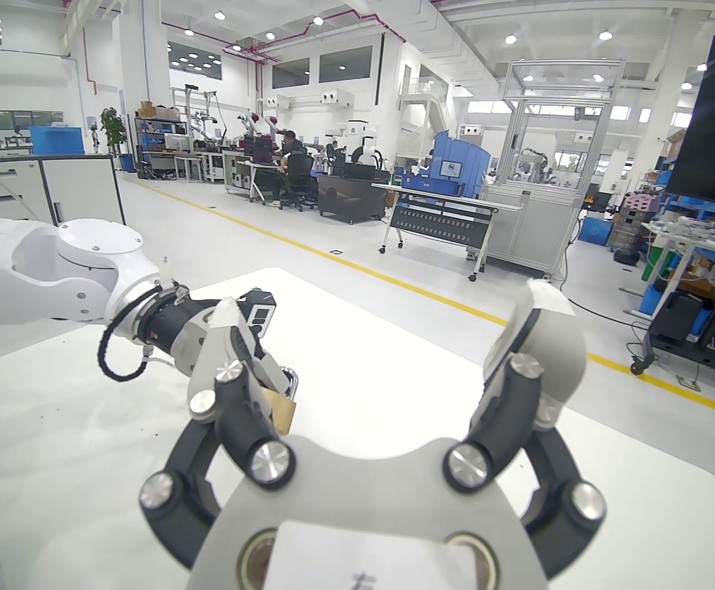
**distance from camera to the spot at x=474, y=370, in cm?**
About 47.6 cm from the camera.

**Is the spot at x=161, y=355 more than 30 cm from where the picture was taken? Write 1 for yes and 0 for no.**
1

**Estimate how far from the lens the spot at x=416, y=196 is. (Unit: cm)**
I'd say 281.8 cm.

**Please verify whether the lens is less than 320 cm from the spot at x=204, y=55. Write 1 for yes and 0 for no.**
0

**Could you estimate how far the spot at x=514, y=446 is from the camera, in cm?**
About 6.1 cm from the camera.

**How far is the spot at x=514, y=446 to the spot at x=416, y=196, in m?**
~2.957 m

